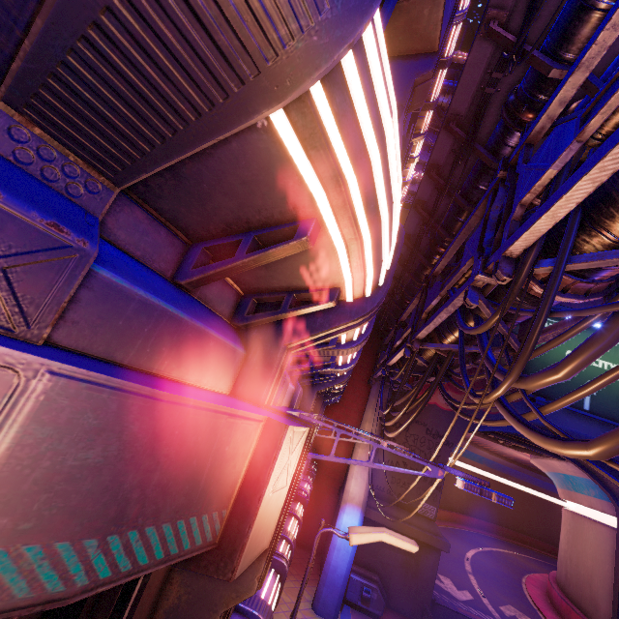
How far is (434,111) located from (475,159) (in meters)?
35.0

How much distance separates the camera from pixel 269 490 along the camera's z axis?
1650 mm

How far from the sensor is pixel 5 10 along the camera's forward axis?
2.92ft

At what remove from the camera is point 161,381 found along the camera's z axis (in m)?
1.41

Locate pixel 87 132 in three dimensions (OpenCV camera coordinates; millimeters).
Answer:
(-794, -635, 1107)

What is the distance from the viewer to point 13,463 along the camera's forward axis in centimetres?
80

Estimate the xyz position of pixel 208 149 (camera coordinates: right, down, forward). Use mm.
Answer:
(-404, -640, 1238)

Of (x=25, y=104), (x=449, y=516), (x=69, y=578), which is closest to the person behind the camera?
(x=69, y=578)

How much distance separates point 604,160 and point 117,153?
12.6ft

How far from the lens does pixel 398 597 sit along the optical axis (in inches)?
629

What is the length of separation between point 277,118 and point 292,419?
183 cm

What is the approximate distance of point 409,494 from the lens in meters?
17.8

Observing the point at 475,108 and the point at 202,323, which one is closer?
the point at 202,323

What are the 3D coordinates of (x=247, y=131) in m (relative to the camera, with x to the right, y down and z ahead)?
(-0.23, -0.67, 1.16)

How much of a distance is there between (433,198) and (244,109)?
405 inches

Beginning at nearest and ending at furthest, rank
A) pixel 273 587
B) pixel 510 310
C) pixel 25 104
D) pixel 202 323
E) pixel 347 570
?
1. pixel 25 104
2. pixel 202 323
3. pixel 510 310
4. pixel 273 587
5. pixel 347 570

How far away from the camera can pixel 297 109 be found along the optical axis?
1.10 metres

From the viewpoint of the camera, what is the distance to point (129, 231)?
4.91 feet

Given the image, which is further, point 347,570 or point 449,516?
point 449,516

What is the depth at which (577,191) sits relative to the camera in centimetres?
315

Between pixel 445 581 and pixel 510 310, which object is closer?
pixel 510 310

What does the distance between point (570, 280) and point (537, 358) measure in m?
18.2

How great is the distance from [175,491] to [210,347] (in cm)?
85
